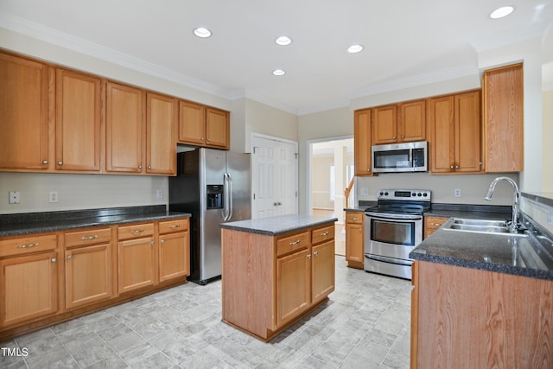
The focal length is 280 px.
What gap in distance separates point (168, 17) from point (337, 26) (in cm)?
148

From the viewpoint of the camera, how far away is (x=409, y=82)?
12.6 ft

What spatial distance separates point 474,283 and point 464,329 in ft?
0.74

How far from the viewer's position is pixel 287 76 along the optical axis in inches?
147

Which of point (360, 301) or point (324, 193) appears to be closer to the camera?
point (360, 301)

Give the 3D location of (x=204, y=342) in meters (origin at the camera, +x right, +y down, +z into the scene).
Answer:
(-0.56, 1.23, 2.20)

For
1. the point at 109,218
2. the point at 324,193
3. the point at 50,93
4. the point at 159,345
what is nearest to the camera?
the point at 159,345

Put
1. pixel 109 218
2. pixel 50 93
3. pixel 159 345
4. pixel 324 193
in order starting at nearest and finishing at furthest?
1. pixel 159 345
2. pixel 50 93
3. pixel 109 218
4. pixel 324 193

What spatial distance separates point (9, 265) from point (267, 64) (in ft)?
10.2

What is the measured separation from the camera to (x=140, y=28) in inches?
102

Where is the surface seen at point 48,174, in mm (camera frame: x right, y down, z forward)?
(-2323, -106, 2879)

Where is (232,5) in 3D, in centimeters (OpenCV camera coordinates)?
(-35, -143, 225)

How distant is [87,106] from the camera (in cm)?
290

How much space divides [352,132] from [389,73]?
1.22 m

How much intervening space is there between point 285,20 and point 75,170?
2.49 metres

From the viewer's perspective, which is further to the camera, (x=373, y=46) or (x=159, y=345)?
(x=373, y=46)

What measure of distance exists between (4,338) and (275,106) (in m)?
4.21

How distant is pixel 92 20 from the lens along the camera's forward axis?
96.0 inches

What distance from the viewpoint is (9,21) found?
2.39m

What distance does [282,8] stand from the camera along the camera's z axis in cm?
228

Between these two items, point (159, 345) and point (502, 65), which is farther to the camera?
point (502, 65)

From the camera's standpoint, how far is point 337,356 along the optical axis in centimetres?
203

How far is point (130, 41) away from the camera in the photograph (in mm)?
2820
